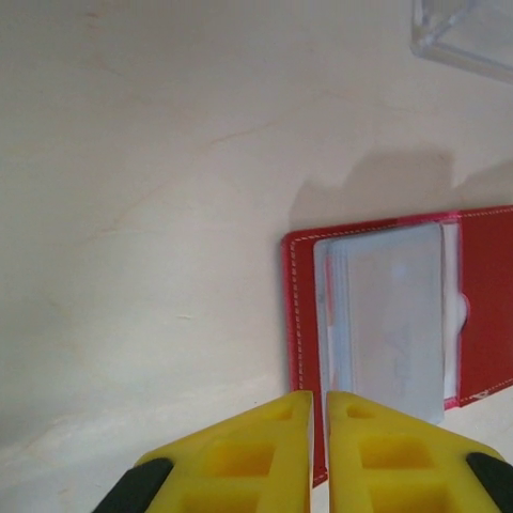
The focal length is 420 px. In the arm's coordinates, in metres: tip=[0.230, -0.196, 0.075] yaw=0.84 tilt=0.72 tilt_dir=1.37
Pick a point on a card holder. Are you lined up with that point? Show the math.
Card holder: pixel (496, 280)
Going straight down, the gripper lands at: (212, 345)
Offset right in the image ≈ 0.154 m
Offset up in the image ≈ 0.006 m
Image right, in the arm's axes = (cos(yaw), sin(yaw)) = (cos(0.84), sin(0.84)) = (0.667, 0.745)
Image up, in the arm's axes = (-sin(yaw), cos(yaw)) = (-0.745, 0.667)
Move = offset right × image right + offset up × image up = 0.154 × (0.667, 0.745) + 0.006 × (-0.745, 0.667) = (0.098, 0.119) m
Target = tip + move = (0.230, -0.196) + (0.098, 0.119) = (0.328, -0.077) m
Distance to move = √(0.098² + 0.119²) = 0.154 m
Lined up (within 0.02 m)? 0.154 ≥ 0.02, so no
